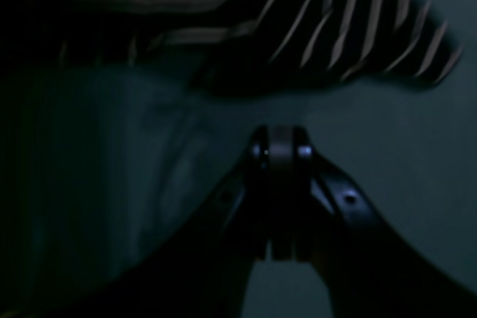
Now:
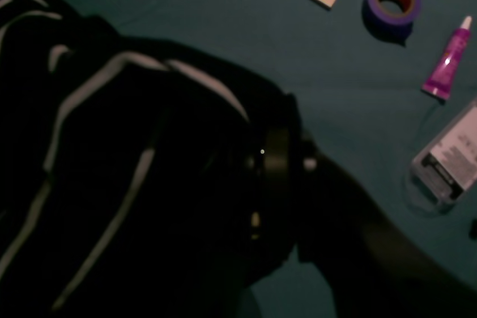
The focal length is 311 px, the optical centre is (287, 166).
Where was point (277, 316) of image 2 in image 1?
[423, 155]
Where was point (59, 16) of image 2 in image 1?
out of view
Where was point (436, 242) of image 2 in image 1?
out of view
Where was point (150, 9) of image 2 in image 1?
out of view
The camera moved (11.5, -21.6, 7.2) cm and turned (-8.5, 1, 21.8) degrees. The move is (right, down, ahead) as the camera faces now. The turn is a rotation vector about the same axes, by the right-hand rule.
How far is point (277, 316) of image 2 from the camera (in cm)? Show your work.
In image 1: (423, 155)
Lens distortion: small
Corrected for the turn = (423, 155) rotated by (8.5, -1, -21.8) degrees = (398, 59)
Parallax in y = 59 - 316 = -257 px
Pixels from centre = 59 - 166 = -107 px
Depth = (focal length × move down - pixels from centre × move ahead) / parallax = (311 × (-21.6) - (-107) × 7.2) / (-257) = (-6717.6 - (-770.4)) / (-257) = -5947.2 / (-257) = 23.1 cm
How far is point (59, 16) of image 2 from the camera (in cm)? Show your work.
In image 1: out of view, so can't triangulate
Depth ≈ 24.2 cm
